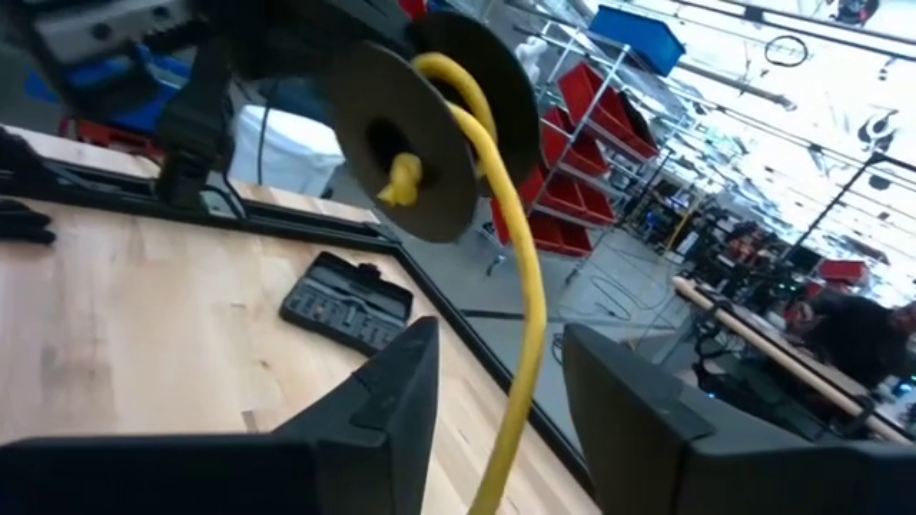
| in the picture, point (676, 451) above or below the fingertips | Below. |
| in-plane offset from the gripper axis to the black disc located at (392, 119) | 3 cm left; 5 cm up. |
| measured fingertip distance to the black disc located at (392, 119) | 7 cm. |
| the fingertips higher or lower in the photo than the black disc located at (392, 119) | Lower. |
